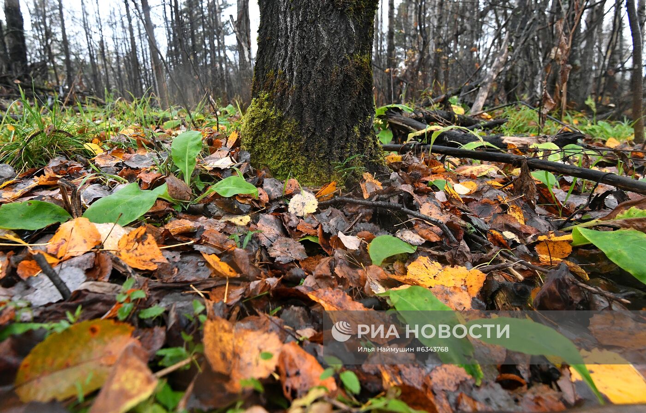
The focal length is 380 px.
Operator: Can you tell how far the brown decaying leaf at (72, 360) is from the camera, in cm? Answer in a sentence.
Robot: From where the picture was taken, the brown decaying leaf at (72, 360) is about 32.3 centimetres away.
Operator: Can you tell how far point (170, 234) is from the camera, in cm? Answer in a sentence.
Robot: From where the picture was taken, point (170, 234) is about 54.5 centimetres away.
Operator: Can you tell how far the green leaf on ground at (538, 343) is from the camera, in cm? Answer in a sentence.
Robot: From where the picture was taken, the green leaf on ground at (538, 343) is about 39.0 centimetres away.
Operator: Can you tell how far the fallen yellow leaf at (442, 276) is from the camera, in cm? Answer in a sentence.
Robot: From where the picture was taken, the fallen yellow leaf at (442, 276) is about 52.6 centimetres away.
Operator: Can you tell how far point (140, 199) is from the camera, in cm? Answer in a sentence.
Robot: From where the picture was taken, point (140, 199) is about 54.9 centimetres away.
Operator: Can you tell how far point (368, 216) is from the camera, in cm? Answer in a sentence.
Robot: From where the picture was taken, point (368, 216) is about 67.4 centimetres away.
